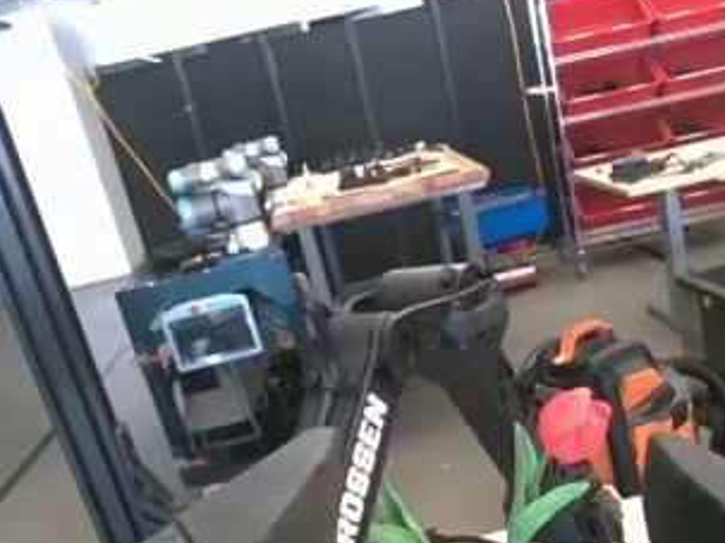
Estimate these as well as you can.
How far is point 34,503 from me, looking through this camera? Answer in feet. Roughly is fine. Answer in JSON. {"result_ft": 10}
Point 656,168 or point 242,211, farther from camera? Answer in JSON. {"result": "point 656,168"}
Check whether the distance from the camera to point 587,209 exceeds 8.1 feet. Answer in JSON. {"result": true}
